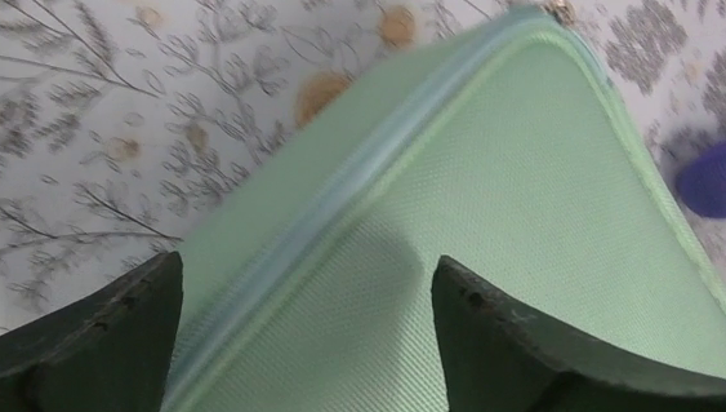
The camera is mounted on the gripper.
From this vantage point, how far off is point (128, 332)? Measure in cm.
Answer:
Somewhere near 10.4 cm.
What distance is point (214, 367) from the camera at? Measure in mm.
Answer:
The depth is 132 mm.
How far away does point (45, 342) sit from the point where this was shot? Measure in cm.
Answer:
The camera is 8.2 cm from point (45, 342).
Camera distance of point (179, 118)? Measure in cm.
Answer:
Close to 22.2 cm.
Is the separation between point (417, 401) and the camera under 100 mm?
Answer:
No
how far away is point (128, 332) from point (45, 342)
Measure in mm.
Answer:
Just about 23 mm.
